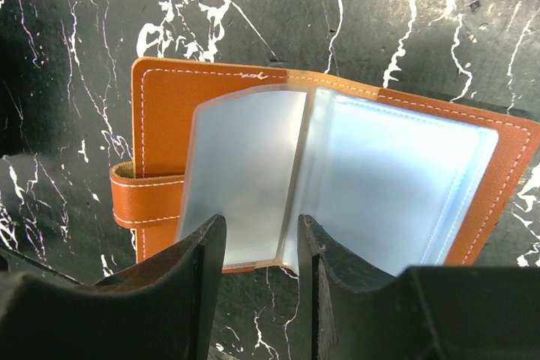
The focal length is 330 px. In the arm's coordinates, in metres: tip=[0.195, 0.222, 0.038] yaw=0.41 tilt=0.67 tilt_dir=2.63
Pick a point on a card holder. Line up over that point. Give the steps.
Card holder: pixel (161, 97)
Where the gripper would land: (259, 221)
Error right in the image ≈ -0.020 m
Error up in the image ≈ 0.058 m
Image right, in the arm's axes = (cos(yaw), sin(yaw)) = (cos(0.41), sin(0.41)) = (0.917, 0.399)
Image up, in the arm's axes = (-sin(yaw), cos(yaw)) = (-0.399, 0.917)
Move = error right × image right + error up × image up = -0.020 × (0.917, 0.399) + 0.058 × (-0.399, 0.917) = (-0.041, 0.045) m
Goal = tip + move = (0.195, 0.222) + (-0.041, 0.045) = (0.154, 0.267) m
Distance to move = √((-0.041)² + 0.045²) = 0.061 m
Lined up to begin with (within 0.02 m)? 0.061 ≥ 0.02, so no
